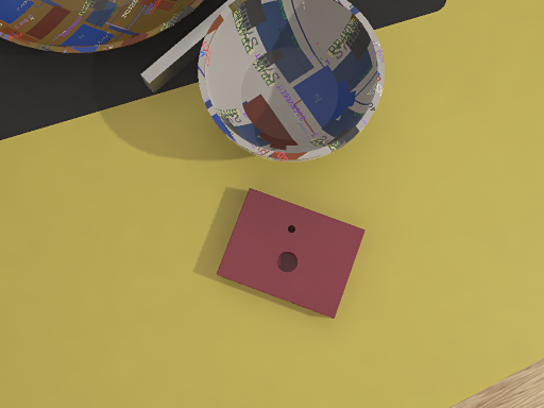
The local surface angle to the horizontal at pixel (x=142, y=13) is 26 deg.
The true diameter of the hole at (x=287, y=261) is 1.5 cm.
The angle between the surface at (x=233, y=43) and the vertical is 29 deg.
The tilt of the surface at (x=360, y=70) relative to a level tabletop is 62 deg.
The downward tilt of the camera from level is 79 deg.
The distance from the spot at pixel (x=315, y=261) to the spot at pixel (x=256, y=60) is 15.9 cm.
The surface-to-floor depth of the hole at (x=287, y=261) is 0.8 cm.
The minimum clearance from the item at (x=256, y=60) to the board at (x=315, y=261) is 2.7 cm.
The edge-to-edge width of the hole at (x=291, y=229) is 0.5 cm.
